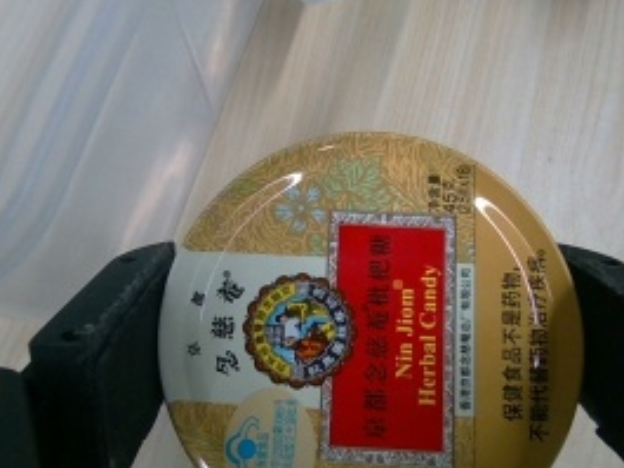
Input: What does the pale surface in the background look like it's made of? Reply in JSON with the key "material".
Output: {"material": "wood or a wood-effect laminate"}
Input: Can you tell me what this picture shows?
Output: A round, gold-coloured tin of Nin Jiom Herbal Candy is between two black gripper fingers, above a pale wood-grain surface.
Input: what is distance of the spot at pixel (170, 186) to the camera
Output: It's 20.2 centimeters away.
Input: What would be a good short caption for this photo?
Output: Herbal candy in a robot's grip
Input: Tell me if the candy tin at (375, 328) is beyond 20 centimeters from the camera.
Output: nope
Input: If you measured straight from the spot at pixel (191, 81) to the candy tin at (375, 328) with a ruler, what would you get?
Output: Roughly 16.6 centimeters.
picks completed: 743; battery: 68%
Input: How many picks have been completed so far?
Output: So far, 743 picks have been completed.
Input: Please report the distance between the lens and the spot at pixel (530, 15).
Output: 22.3 centimeters from the camera.
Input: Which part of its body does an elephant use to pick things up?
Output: An elephant picks things up with its trunk.
